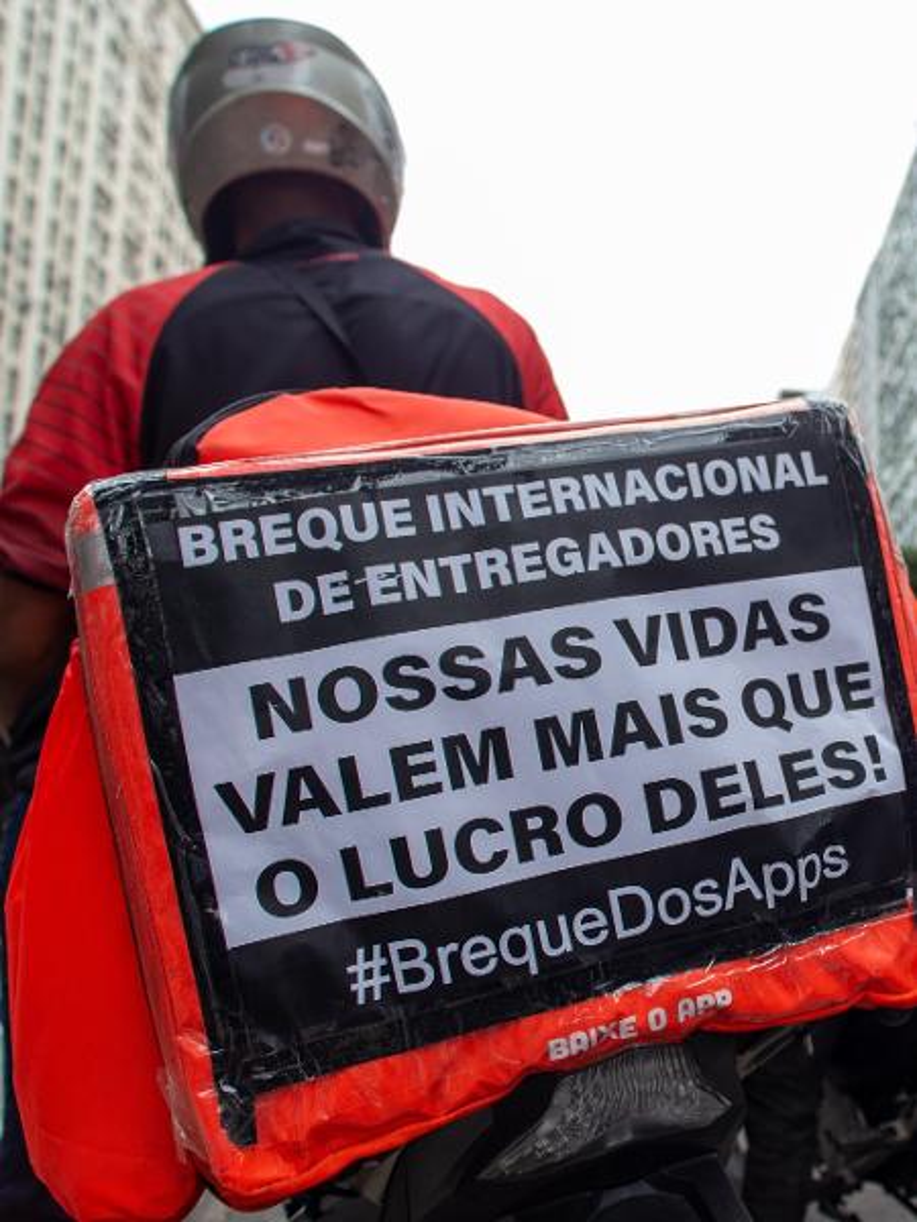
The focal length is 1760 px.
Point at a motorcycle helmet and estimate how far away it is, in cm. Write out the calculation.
Position in the image: (282, 119)
Opposite edges: (172, 94), (402, 149)
Span in the image = √((402 - 172)² + (149 - 94)²) = 236 px
Physical span ≈ 27.1 cm
Distance from the camera = focal length × physical span / span in the image = 1760 × 27.1 / 236 = 202.1 cm
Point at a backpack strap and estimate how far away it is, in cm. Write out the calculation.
Position in the image: (316, 310)
Opposite edges: (278, 263), (365, 379)
Span in the image = √((365 - 278)² + (379 - 263)²) = 145 px
Physical span ≈ 14.7 cm
Distance from the camera = focal length × physical span / span in the image = 1760 × 14.7 / 145 = 178.4 cm
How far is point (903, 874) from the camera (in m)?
1.345
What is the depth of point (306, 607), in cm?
127.6
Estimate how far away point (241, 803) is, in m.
1.246
